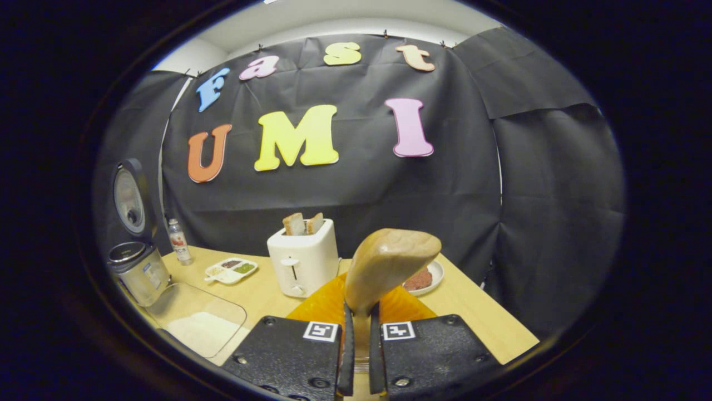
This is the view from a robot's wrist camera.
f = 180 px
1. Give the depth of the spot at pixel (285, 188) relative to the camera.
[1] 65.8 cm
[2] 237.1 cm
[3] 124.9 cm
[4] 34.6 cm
1
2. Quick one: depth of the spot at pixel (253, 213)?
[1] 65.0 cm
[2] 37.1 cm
1
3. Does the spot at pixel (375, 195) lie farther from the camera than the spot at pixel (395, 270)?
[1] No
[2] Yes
2
